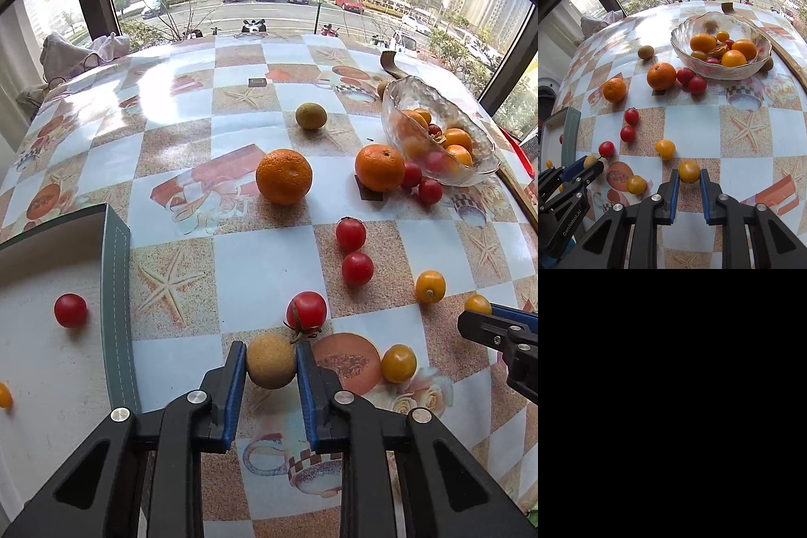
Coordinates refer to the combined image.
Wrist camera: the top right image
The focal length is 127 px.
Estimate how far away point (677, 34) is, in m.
0.128
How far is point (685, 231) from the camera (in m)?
0.129
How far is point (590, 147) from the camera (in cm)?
17.0
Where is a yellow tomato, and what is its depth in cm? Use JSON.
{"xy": [689, 172], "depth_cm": 11.3}
